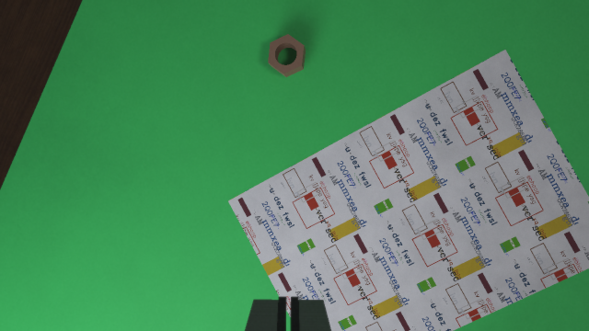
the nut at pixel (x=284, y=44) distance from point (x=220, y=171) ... 139 mm
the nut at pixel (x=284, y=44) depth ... 368 mm
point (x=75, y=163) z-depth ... 412 mm
